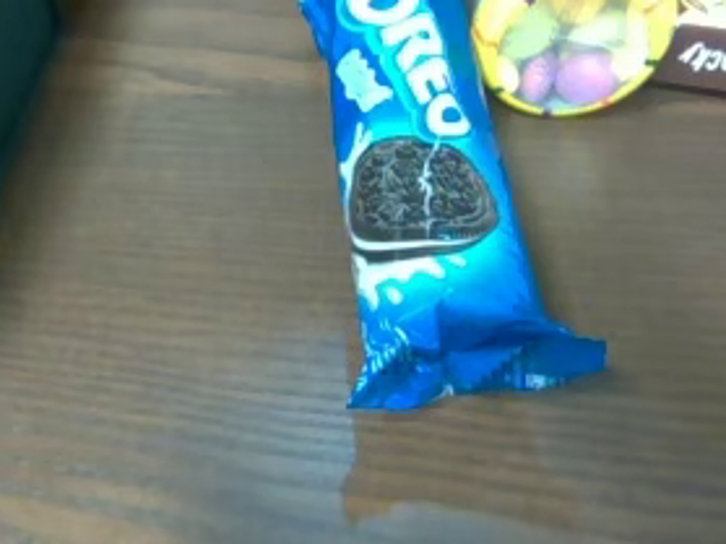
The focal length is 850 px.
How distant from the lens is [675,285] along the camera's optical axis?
258mm

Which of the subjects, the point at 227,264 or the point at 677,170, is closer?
the point at 227,264

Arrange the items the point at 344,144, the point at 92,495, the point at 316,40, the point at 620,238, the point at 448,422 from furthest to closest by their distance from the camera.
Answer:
the point at 316,40
the point at 620,238
the point at 344,144
the point at 448,422
the point at 92,495

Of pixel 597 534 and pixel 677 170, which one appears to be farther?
pixel 677 170

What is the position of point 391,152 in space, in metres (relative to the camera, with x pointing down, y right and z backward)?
(-0.031, 0.006, -0.231)

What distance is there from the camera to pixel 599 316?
0.820ft

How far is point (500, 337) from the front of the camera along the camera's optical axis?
20.9 centimetres

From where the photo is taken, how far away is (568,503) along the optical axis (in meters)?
0.214

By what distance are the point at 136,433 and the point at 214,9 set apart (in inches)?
7.28

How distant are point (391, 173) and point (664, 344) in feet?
0.284

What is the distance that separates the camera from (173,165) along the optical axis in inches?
10.96

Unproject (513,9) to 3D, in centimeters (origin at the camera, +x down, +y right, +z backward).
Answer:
(-7.5, 4.1, -26.6)

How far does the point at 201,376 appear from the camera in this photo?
0.229m

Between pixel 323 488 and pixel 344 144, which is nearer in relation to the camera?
pixel 323 488

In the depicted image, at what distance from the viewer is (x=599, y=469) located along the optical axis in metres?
0.221

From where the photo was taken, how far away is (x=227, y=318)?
0.793 ft

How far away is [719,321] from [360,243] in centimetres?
10.1

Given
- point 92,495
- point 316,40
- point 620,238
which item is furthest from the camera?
point 316,40

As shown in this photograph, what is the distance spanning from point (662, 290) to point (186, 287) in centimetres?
13.3

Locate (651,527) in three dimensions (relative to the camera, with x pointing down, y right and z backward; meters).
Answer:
(0.060, 0.066, -0.212)

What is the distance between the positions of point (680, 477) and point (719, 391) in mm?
28

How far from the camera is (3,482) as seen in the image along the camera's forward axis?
8.08 inches

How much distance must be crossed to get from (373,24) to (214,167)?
66 mm
